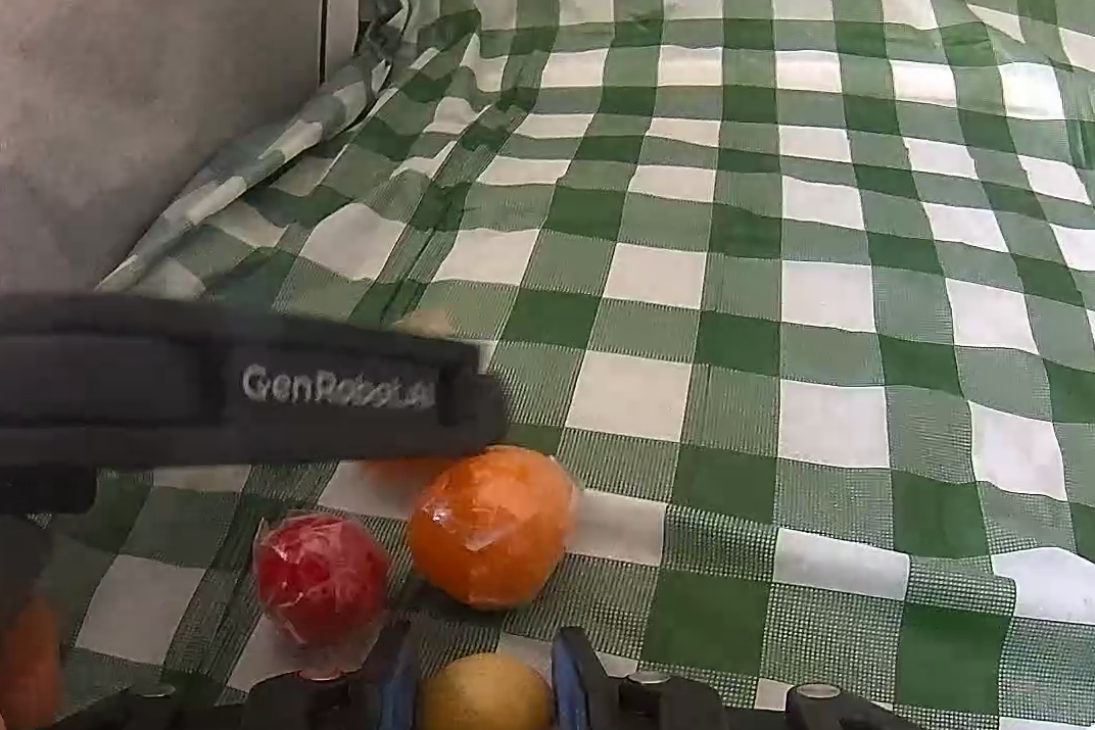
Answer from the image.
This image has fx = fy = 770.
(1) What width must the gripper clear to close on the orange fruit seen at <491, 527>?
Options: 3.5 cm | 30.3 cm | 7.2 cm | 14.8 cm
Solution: 3.5 cm
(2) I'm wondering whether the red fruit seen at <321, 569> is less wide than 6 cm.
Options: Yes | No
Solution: Yes
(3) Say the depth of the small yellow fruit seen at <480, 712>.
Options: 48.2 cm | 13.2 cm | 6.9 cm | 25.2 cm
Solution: 13.2 cm
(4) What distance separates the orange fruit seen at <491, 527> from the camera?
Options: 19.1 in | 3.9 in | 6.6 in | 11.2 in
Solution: 6.6 in
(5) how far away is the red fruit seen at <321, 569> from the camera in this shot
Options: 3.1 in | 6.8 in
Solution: 6.8 in
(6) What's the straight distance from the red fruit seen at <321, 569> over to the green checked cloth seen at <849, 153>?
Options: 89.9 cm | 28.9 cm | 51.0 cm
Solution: 28.9 cm
